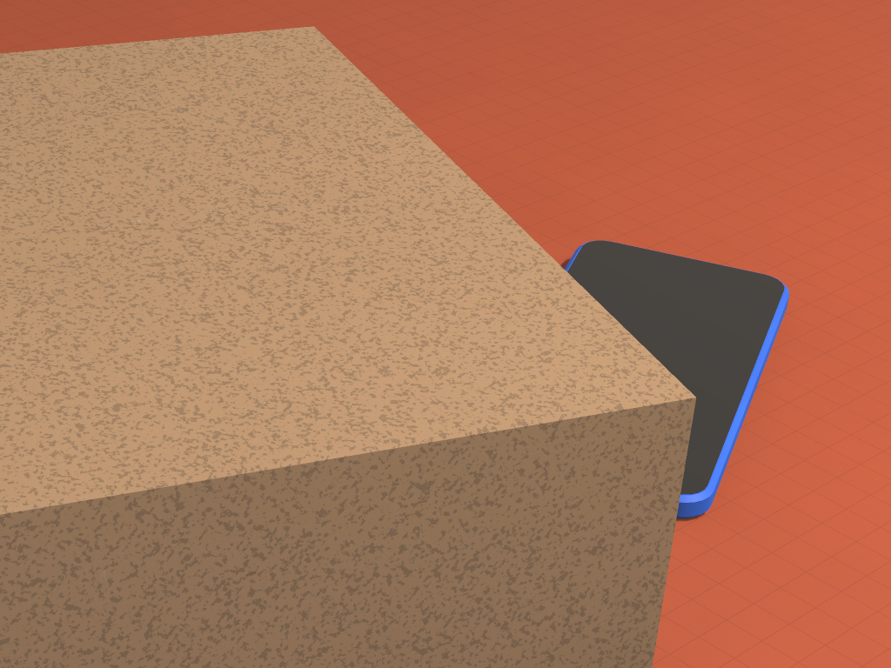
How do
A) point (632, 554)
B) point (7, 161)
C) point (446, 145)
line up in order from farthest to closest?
1. point (446, 145)
2. point (7, 161)
3. point (632, 554)

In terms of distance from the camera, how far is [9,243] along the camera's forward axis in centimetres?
59.3

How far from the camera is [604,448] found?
0.554 m

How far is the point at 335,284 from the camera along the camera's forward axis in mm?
590

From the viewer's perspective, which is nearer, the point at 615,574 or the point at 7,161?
the point at 615,574

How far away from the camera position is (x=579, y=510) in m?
0.560

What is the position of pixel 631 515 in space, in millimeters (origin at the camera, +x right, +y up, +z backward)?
(44, -43, -568)

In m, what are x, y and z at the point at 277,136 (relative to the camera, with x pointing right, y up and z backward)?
(-0.047, 0.055, -0.664)

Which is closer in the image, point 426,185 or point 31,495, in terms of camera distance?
point 31,495

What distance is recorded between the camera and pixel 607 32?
1031mm

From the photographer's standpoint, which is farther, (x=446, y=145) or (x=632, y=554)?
(x=446, y=145)

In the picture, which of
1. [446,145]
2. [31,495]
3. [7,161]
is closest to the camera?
[31,495]

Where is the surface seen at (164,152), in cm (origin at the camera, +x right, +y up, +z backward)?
(-7.6, 4.9, -64.8)

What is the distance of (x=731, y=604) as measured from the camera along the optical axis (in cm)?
66.0

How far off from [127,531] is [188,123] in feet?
0.622

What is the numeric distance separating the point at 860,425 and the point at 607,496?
0.699 feet

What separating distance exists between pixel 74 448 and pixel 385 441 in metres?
0.068

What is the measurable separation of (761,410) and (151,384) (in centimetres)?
27.3

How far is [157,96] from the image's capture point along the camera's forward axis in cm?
68.1

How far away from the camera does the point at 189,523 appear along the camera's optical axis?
51.2 centimetres

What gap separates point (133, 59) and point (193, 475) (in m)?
0.227

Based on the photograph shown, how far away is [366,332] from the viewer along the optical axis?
57.0 cm

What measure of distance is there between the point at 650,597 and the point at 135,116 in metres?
0.203
